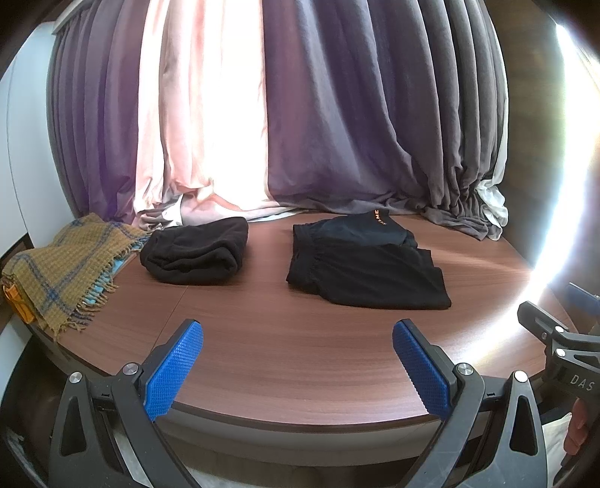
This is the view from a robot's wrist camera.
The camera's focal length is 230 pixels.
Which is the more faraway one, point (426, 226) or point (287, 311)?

Point (426, 226).

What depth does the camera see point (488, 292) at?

401 mm.

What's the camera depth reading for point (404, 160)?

581 mm.

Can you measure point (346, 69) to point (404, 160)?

302 mm.

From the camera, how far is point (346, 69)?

468 mm.

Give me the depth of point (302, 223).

699 mm.

